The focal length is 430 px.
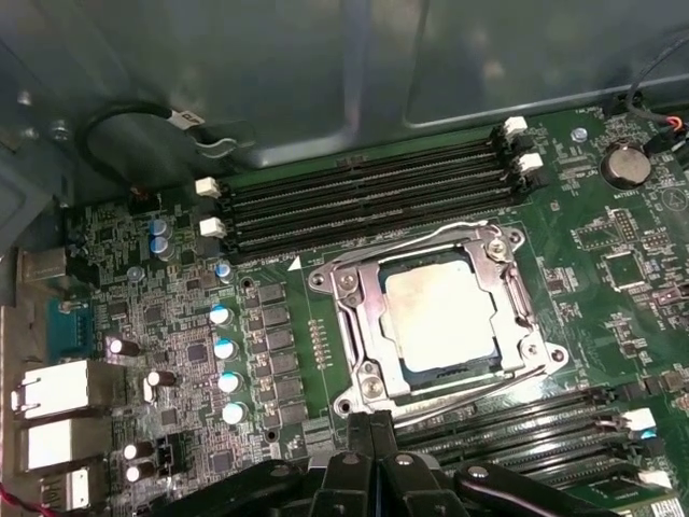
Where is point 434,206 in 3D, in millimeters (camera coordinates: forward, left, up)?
(207, -44, 28)

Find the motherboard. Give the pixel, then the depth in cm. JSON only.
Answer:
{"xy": [604, 260], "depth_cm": 20.0}

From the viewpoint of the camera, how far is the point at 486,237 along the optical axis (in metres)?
0.20

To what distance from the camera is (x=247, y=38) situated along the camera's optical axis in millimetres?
146

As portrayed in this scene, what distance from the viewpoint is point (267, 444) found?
177 millimetres

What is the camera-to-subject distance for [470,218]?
0.21 meters

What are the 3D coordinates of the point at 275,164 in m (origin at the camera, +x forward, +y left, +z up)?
(0.218, 0.035, 0.051)

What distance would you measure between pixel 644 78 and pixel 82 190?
0.27 meters

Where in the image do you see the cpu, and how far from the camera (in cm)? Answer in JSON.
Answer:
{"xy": [440, 315], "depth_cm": 18.5}

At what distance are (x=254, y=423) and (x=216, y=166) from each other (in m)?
0.12

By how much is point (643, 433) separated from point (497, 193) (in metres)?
0.12

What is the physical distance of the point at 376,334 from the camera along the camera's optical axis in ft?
0.60

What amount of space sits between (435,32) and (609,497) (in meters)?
0.18

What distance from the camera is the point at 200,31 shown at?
140 millimetres

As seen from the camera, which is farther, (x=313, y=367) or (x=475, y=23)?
(x=313, y=367)

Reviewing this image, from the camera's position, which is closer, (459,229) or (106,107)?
(106,107)

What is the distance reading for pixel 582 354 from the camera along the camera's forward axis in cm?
18.7

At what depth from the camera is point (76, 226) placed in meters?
0.21
